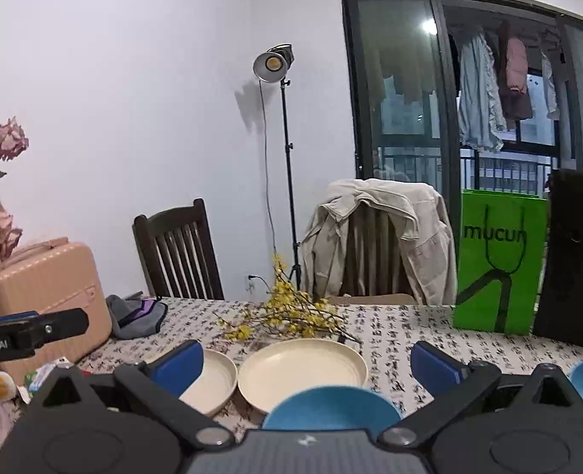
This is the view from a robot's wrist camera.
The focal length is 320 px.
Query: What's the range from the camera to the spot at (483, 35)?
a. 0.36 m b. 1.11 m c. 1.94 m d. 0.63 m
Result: c
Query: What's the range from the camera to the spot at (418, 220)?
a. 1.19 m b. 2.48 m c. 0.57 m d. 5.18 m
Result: a
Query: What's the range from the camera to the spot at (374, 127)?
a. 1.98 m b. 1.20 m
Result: a
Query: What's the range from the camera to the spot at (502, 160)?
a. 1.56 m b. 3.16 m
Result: b
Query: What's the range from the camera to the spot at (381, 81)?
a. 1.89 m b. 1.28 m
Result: a
